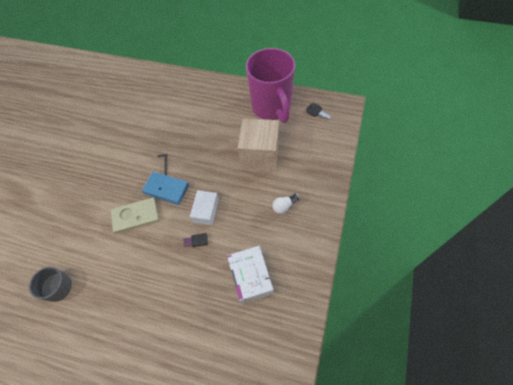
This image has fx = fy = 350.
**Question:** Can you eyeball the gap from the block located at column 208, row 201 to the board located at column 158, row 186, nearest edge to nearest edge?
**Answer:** 1.0in

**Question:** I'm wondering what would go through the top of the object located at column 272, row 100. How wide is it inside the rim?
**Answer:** 2.9in

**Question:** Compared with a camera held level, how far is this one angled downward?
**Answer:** 62 deg

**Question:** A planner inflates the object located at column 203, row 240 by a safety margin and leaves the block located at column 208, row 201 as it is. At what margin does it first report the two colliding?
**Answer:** 0.6in

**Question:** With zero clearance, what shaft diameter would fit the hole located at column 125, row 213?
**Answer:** 0.8in

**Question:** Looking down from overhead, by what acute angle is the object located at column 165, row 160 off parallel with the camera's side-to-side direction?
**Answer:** 83 deg

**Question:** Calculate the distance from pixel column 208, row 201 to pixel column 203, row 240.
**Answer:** 2.3in

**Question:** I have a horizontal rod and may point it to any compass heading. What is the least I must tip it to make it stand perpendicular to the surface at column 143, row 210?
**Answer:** 90 deg

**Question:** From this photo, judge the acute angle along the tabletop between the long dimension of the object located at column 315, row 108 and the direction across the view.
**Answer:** 40 deg

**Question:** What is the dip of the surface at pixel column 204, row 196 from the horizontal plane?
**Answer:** 0 deg

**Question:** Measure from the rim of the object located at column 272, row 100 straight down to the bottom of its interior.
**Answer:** 3.4in

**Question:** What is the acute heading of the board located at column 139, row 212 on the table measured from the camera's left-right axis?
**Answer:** 16 deg

